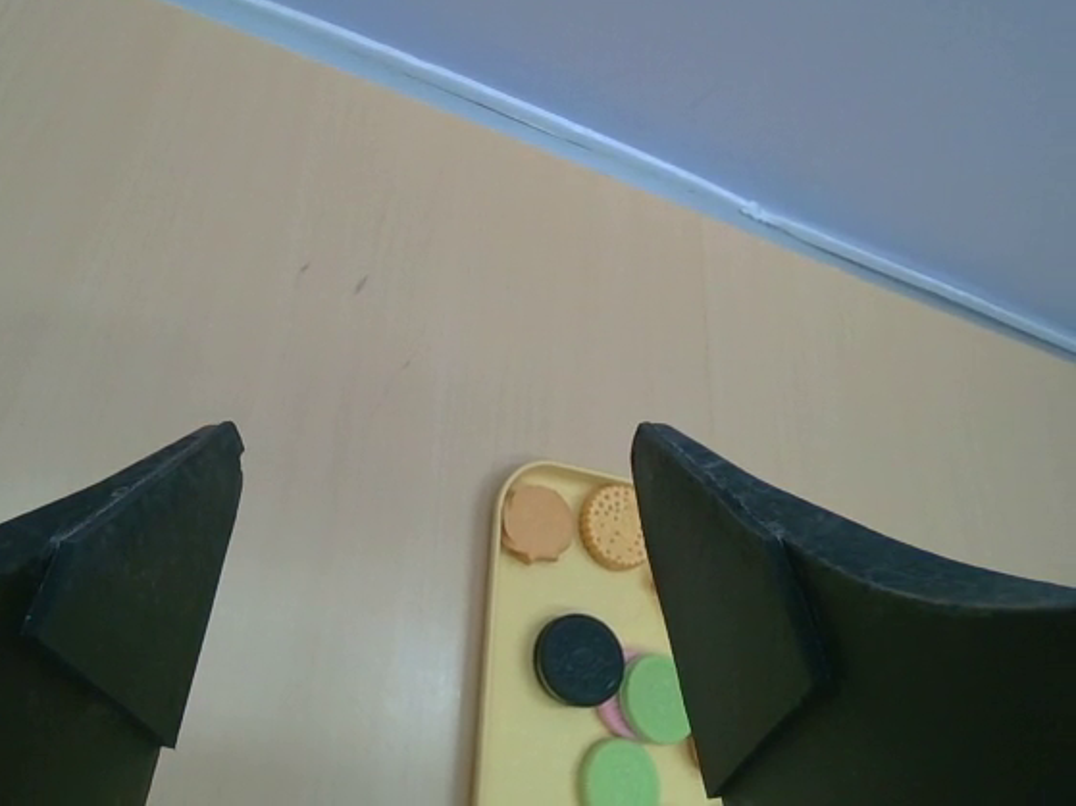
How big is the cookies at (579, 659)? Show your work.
True size ≈ 4.5 cm
Edges: (579, 614), (579, 706)
Size in pixels = 706 − 614 = 92 px
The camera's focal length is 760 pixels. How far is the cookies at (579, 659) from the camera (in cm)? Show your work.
Depth = focal length × true size / size in pixels = 760 × 4.5 / 92 = 37.2 cm
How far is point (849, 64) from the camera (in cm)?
50.7
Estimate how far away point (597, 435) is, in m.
0.467
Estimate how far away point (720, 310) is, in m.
0.556
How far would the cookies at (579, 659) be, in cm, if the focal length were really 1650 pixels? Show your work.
Depth = focal length × true size / size in pixels = 1650 × 4.5 / 92 = 80.7 cm
